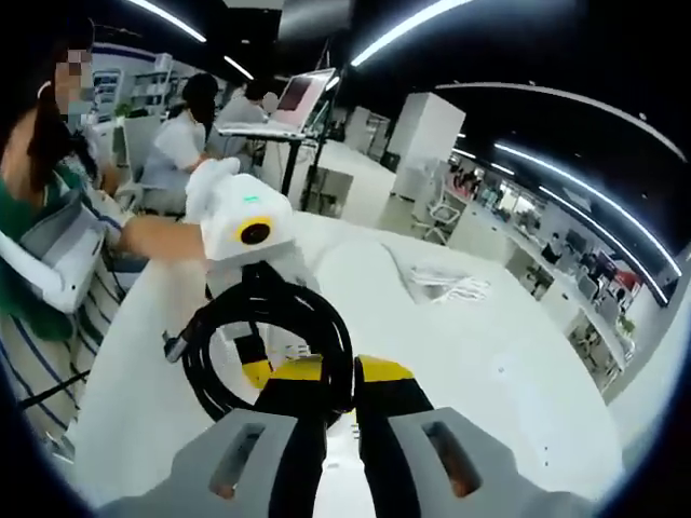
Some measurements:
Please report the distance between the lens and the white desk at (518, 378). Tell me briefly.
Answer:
I'd estimate 29.7 cm.
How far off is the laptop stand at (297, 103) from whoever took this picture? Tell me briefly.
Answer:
Somewhere near 63.0 cm.
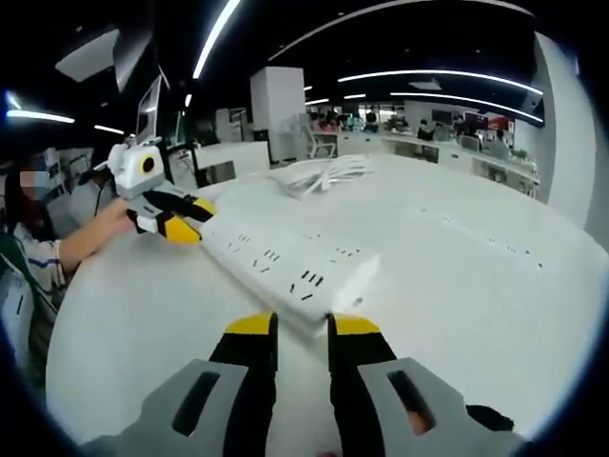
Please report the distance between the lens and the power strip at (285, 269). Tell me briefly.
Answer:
I'd estimate 15.7 cm.
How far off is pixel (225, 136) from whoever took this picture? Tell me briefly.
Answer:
Somewhere near 439.1 cm.
